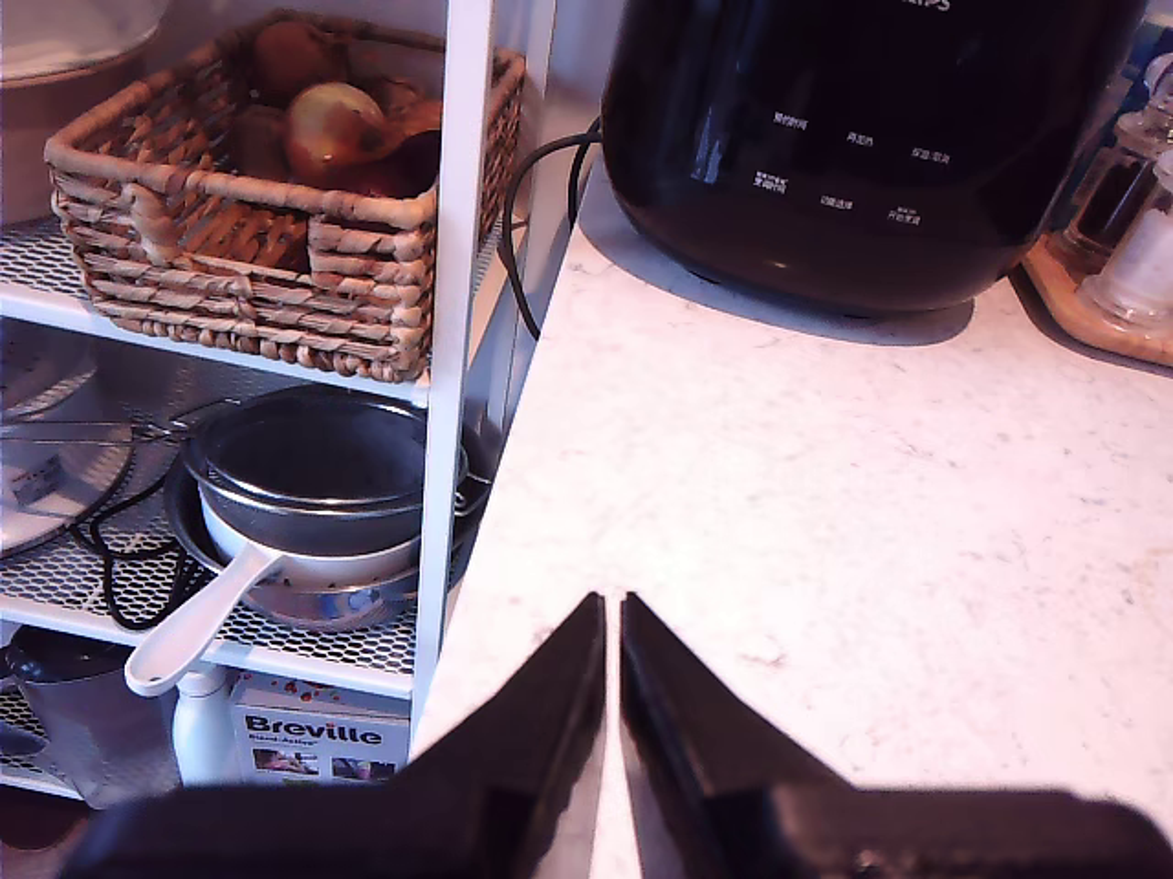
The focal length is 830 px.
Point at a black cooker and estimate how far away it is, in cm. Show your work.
Location: (862, 129)
Opposite edges: (605, 157), (1071, 157)
Size in the image = 1071 - 605 = 466 px
Actual size ≈ 21.4 cm
Distance = focal length × actual size / size in the image = 830 × 21.4 / 466 = 38.1 cm
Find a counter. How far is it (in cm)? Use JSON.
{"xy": [825, 477], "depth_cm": 34.3}
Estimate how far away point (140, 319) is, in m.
0.468
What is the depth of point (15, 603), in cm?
68.3
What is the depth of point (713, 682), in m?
0.100
